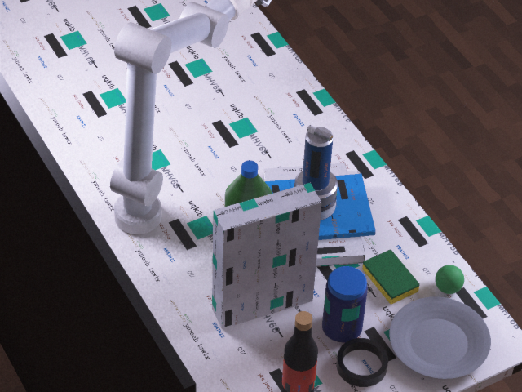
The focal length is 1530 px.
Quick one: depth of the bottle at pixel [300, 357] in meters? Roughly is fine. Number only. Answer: 2.7
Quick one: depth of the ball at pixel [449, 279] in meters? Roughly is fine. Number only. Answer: 2.9
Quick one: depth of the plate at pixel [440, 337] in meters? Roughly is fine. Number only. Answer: 2.9
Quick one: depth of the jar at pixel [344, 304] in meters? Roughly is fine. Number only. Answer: 2.8
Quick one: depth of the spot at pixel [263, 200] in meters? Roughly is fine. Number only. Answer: 2.7
